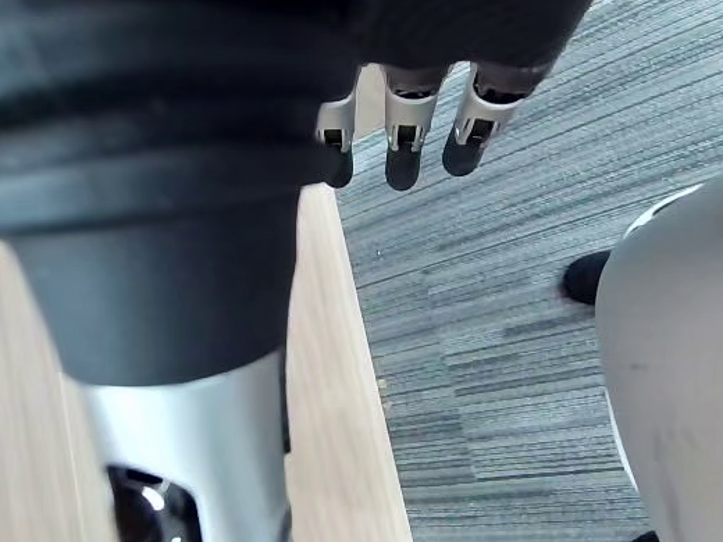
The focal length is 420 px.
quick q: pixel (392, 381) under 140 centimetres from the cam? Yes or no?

yes

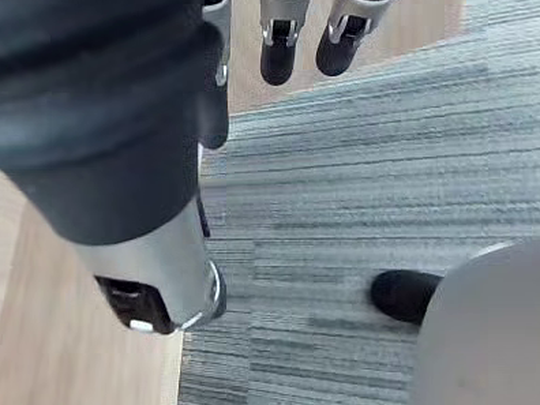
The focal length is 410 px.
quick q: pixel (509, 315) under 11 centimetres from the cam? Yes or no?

no

